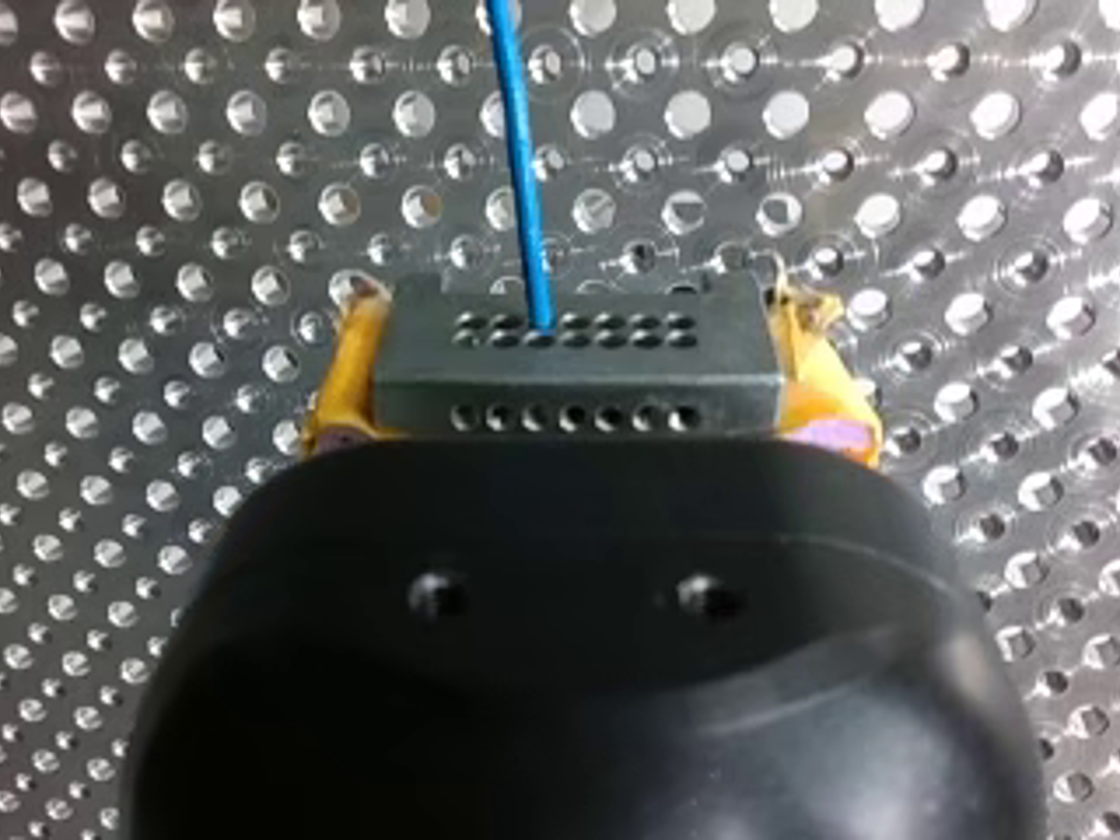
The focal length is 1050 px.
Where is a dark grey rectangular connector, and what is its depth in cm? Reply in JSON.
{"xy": [652, 362], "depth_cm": 11.1}
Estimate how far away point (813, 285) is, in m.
0.23
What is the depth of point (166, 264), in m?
0.26
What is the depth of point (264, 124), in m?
0.24
